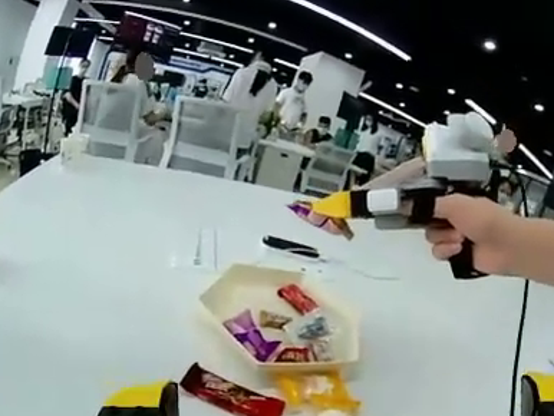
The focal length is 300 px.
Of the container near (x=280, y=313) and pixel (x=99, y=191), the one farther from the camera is pixel (x=99, y=191).
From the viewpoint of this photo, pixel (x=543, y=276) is 185 millimeters away.
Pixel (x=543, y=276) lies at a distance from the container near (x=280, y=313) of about 325 millimeters.
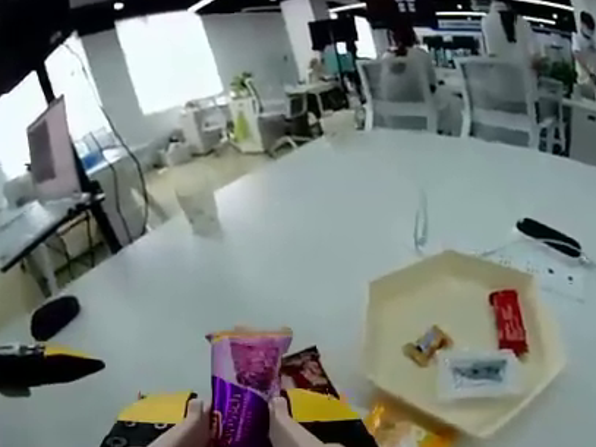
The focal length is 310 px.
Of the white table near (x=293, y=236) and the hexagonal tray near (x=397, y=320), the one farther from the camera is the white table.
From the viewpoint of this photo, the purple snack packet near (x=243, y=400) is 101 millimeters away.
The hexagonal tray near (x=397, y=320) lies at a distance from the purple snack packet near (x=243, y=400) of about 228 millimeters.
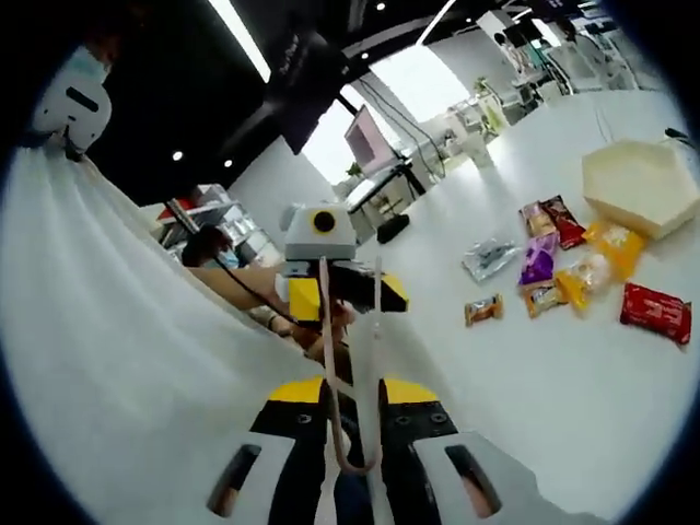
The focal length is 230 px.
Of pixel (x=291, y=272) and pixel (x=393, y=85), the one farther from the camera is pixel (x=393, y=85).
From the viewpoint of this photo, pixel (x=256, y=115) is 2941 millimeters away.
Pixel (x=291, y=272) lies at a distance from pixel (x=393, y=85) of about 5080 millimeters.
